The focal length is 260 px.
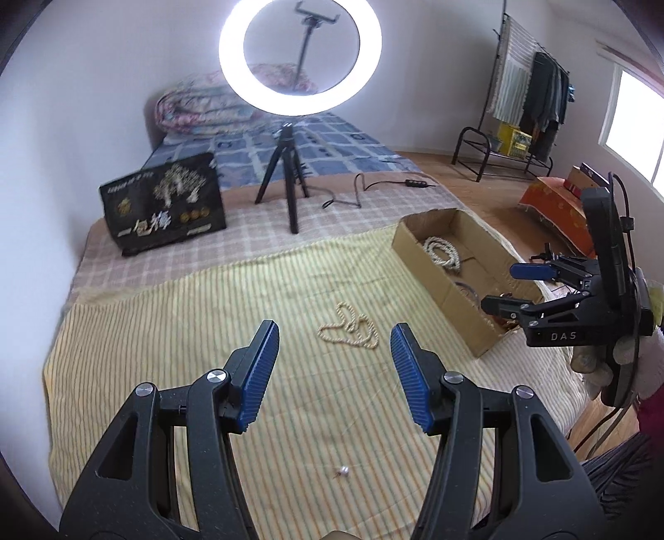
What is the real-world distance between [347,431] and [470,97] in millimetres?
2474

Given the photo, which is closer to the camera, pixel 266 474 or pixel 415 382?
pixel 415 382

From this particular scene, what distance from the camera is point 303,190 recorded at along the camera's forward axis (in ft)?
1.79

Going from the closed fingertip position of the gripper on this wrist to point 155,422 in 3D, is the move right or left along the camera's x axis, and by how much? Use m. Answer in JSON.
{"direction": "left", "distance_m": 0.053}

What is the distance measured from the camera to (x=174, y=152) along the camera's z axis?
815 mm

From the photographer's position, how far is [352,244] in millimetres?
446

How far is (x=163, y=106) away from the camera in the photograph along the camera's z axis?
0.72m

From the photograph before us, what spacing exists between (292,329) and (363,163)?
2.092 feet

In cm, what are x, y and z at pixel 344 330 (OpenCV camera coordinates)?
(1.5, 8.8, 32.4)

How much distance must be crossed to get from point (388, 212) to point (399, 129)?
157.6 centimetres

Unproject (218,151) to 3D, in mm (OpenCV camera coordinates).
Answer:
(-409, -397, 792)

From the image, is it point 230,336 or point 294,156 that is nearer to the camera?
point 230,336

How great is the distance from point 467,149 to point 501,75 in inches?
33.43

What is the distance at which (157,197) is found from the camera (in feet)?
1.18

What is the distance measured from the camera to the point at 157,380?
9.11 inches

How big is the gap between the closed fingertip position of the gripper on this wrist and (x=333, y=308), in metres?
0.22

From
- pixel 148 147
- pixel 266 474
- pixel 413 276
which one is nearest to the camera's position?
pixel 266 474

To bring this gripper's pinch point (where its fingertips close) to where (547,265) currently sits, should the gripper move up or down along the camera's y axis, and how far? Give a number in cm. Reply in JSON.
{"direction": "up", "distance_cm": 3.1}

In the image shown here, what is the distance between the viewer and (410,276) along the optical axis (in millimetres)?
404

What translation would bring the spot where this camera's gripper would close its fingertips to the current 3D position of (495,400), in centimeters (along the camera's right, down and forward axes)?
(5.6, 1.2, -6.6)

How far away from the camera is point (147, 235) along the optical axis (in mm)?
371

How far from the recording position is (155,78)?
0.74m

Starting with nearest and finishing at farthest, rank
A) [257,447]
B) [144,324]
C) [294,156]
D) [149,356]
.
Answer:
1. [257,447]
2. [149,356]
3. [144,324]
4. [294,156]

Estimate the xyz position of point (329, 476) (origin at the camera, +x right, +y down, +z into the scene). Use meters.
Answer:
(-0.003, 0.216, 0.191)

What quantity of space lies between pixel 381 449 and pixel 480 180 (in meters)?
2.06

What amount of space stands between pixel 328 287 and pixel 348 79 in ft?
1.12

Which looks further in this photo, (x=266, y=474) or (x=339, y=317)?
(x=339, y=317)
